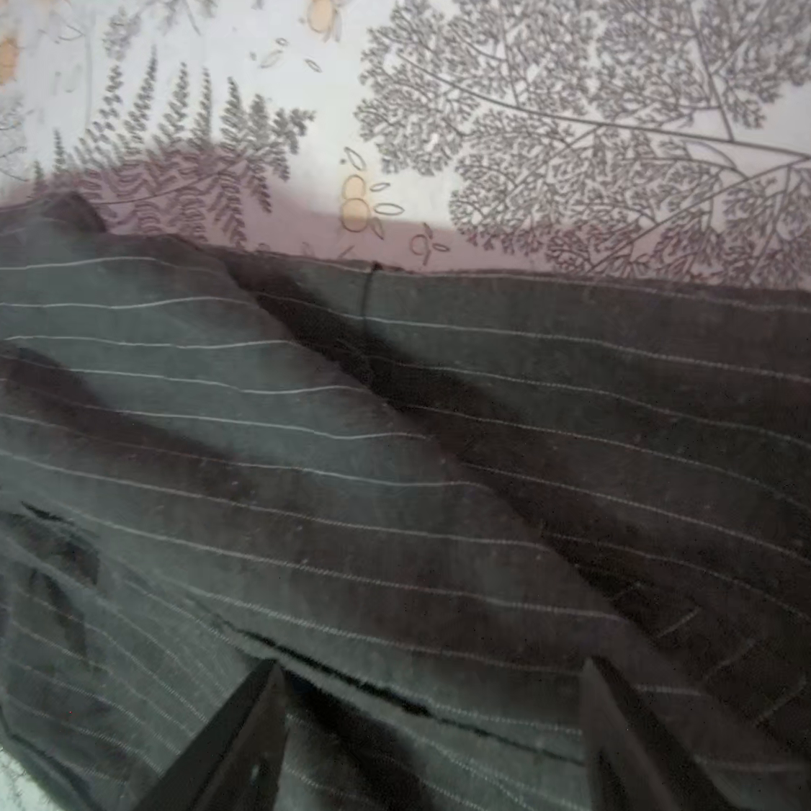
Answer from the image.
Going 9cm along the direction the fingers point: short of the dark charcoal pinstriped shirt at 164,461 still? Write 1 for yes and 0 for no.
0
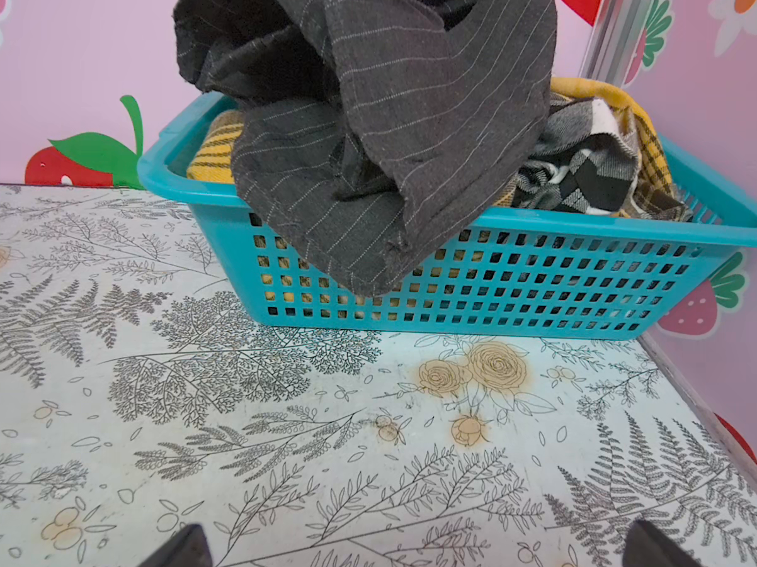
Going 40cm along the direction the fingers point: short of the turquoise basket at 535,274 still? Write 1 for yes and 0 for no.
0
